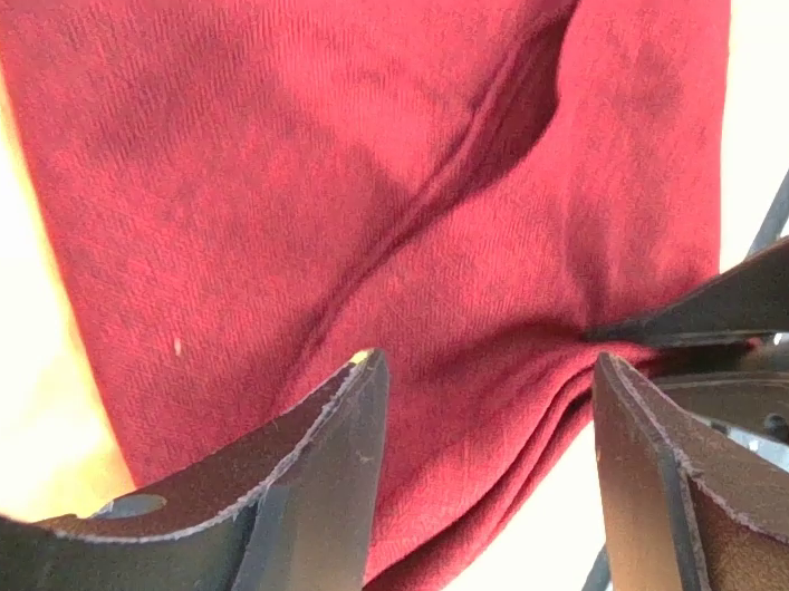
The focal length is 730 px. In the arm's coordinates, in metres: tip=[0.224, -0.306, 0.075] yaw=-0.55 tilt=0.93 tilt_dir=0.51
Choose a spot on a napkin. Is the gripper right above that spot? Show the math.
Napkin: pixel (323, 125)
Where the gripper would land: (370, 330)
Error right in the image ≈ -0.012 m
Error up in the image ≈ 0.055 m
Image right, in the arm's axes = (cos(yaw), sin(yaw)) = (cos(-0.55), sin(-0.55)) = (0.853, -0.523)
Image up, in the arm's axes = (-sin(yaw), cos(yaw)) = (0.523, 0.853)
Move = error right × image right + error up × image up = -0.012 × (0.853, -0.523) + 0.055 × (0.523, 0.853) = (0.019, 0.053) m
New position = tip + move = (0.224, -0.306) + (0.019, 0.053) = (0.243, -0.253) m
Distance to move = √(0.019² + 0.053²) = 0.056 m
Lined up (within 0.02 m)? 0.056 ≥ 0.02, so no
